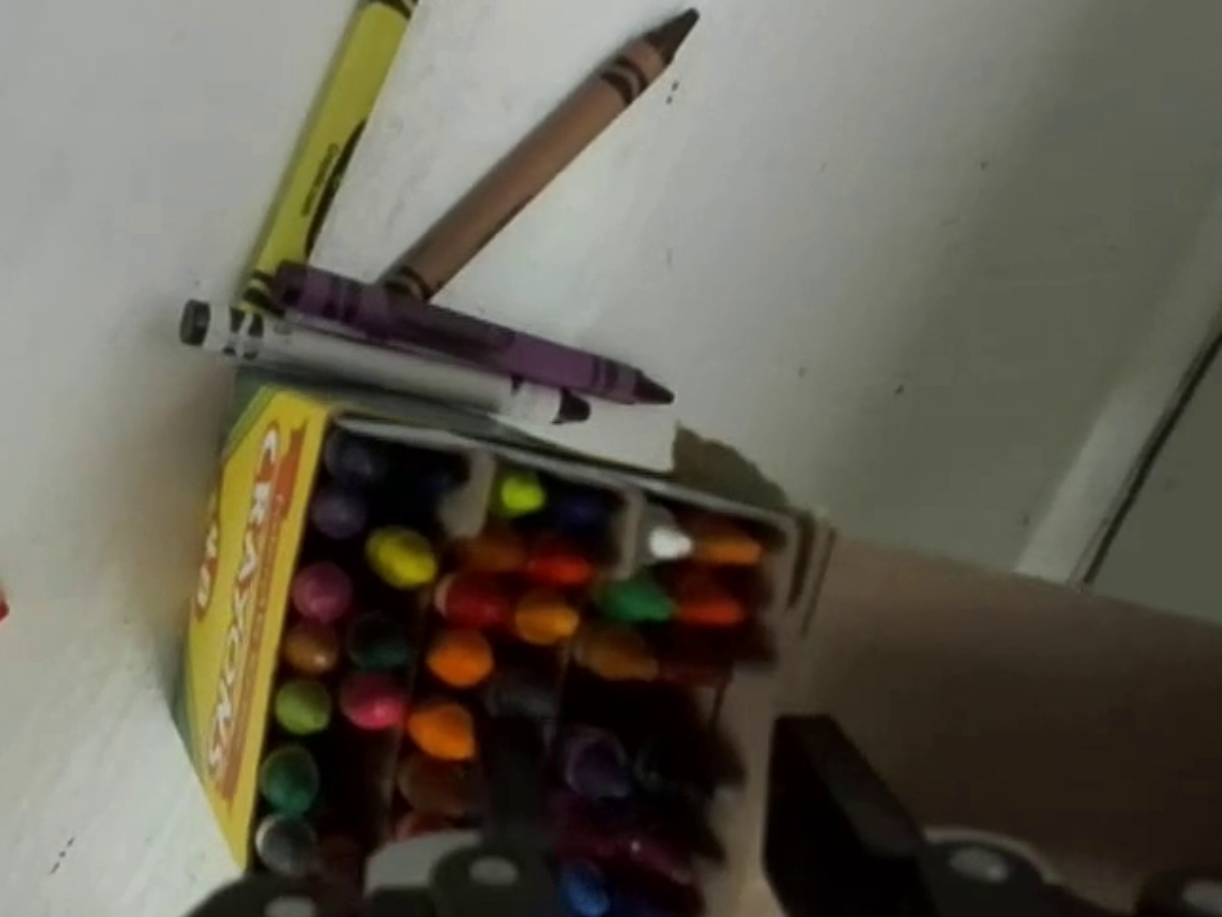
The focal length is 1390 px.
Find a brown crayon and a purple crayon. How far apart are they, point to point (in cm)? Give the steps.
Brown crayon: pixel (568, 131), depth: about 27.3 cm
Purple crayon: pixel (323, 297), depth: about 25.4 cm
Difference in the image plane: about 5.9 cm
Depth difference = 27.3 - 25.4 = 1.9 cm
Total distance = sqrt(difference in the image plane^2 + depth difference^2) = sqrt(5.9^2 + 1.9^2) = 6.2 cm
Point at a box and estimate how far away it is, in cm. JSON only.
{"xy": [1126, 733], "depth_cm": 14.8}
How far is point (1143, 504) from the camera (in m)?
0.345
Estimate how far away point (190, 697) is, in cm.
26.1
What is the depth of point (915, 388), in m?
0.317
